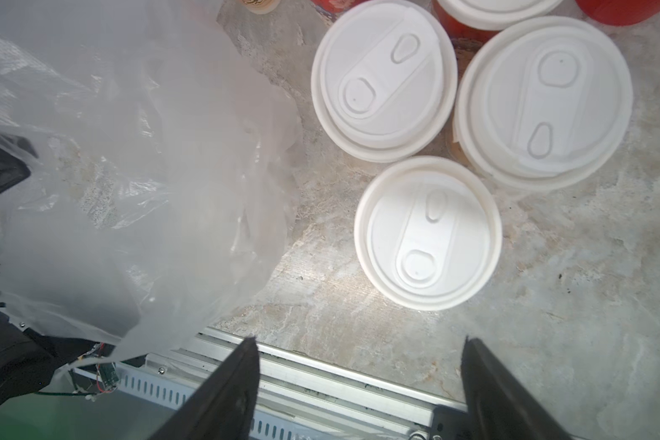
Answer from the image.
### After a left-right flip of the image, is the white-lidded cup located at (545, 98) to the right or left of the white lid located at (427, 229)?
left

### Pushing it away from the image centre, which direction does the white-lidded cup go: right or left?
right

